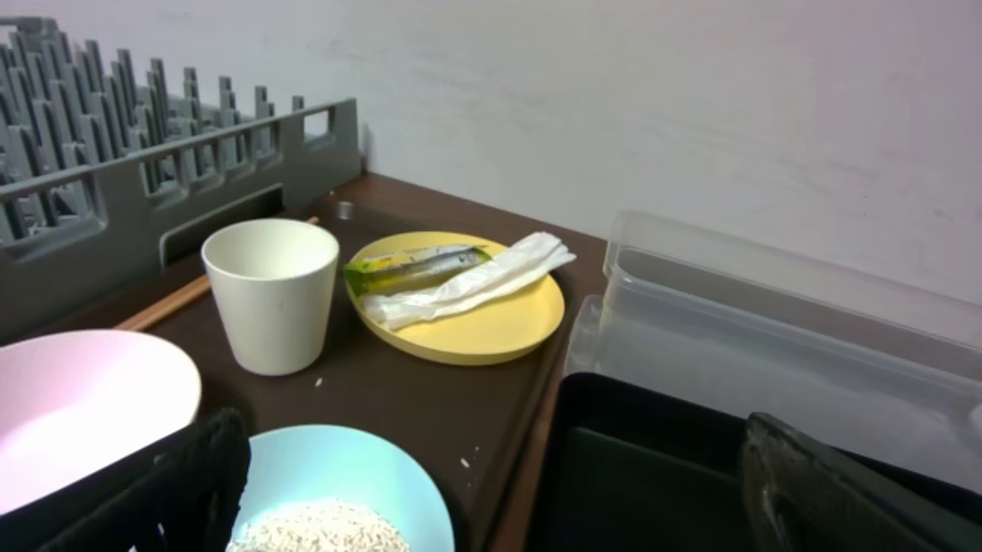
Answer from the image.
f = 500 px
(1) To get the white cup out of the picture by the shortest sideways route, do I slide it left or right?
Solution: left
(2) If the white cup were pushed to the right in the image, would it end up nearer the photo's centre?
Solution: yes
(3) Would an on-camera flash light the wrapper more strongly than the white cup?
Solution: no
